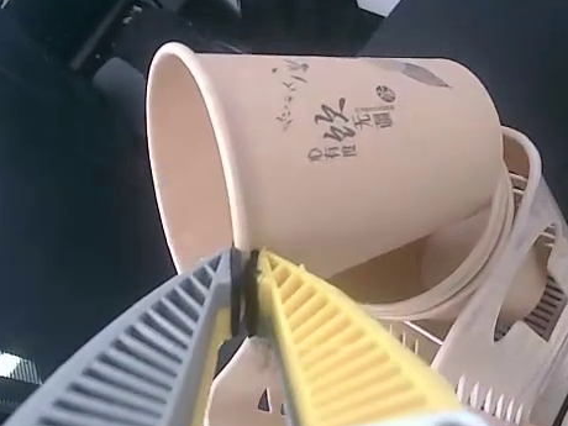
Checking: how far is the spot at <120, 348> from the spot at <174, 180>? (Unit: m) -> 0.106
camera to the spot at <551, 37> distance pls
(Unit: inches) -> 15.8
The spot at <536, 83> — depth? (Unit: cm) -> 39.3
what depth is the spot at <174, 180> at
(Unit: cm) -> 19.8
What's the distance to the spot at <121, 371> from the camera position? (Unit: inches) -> 3.7
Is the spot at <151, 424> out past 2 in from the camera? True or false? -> true
